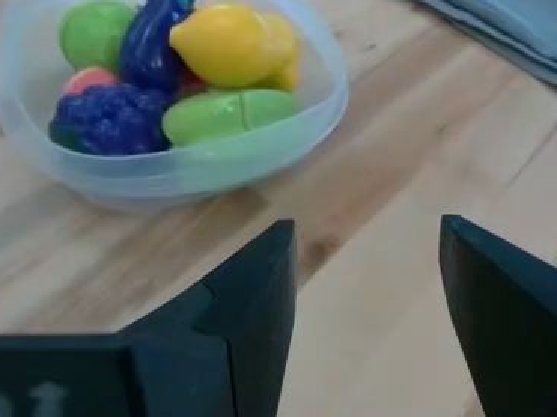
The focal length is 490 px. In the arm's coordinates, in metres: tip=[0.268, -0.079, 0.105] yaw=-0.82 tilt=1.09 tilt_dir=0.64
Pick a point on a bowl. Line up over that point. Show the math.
Bowl: pixel (160, 179)
Going straight down, the gripper lands at: (287, 395)
Offset right in the image: about -0.063 m
Offset up in the image: about 0.070 m
Image right, in the arm's axes = (cos(yaw), sin(yaw)) = (cos(-0.82), sin(-0.82)) = (0.682, -0.731)
Image up, in the arm's axes = (-sin(yaw), cos(yaw)) = (0.731, 0.682)
Move = offset right * image right + offset up * image up = -0.063 * (0.682, -0.731) + 0.070 * (0.731, 0.682) = (0.008, 0.094) m
New position = tip + move = (0.268, -0.079) + (0.008, 0.094) = (0.276, 0.015) m
Distance to move = sqrt(0.008^2 + 0.094^2) = 0.094 m
Lined up already (within 0.02 m)? 0.094 >= 0.02, so no
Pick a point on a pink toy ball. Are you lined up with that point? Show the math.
Pink toy ball: pixel (94, 76)
Going straight down, the gripper lands at: (287, 395)
Offset right in the image: about -0.111 m
Offset up in the image: about 0.138 m
Image right, in the arm's axes = (cos(yaw), sin(yaw)) = (cos(-0.82), sin(-0.82)) = (0.682, -0.731)
Image up, in the arm's axes = (-sin(yaw), cos(yaw)) = (0.731, 0.682)
Move = offset right * image right + offset up * image up = -0.111 * (0.682, -0.731) + 0.138 * (0.731, 0.682) = (0.025, 0.175) m
New position = tip + move = (0.268, -0.079) + (0.025, 0.175) = (0.293, 0.096) m
Distance to move = sqrt(0.025^2 + 0.175^2) = 0.177 m
Lined up (within 0.02 m)? 0.177 >= 0.02, so no
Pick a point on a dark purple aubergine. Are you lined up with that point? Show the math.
Dark purple aubergine: pixel (151, 63)
Going straight down, the gripper lands at: (287, 395)
Offset right in the image: about -0.083 m
Offset up in the image: about 0.141 m
Image right, in the arm's axes = (cos(yaw), sin(yaw)) = (cos(-0.82), sin(-0.82)) = (0.682, -0.731)
Image up, in the arm's axes = (-sin(yaw), cos(yaw)) = (0.731, 0.682)
Move = offset right * image right + offset up * image up = -0.083 * (0.682, -0.731) + 0.141 * (0.731, 0.682) = (0.046, 0.157) m
New position = tip + move = (0.268, -0.079) + (0.046, 0.157) = (0.314, 0.078) m
Distance to move = sqrt(0.046^2 + 0.157^2) = 0.164 m
Lined up (within 0.02 m)? 0.164 >= 0.02, so no
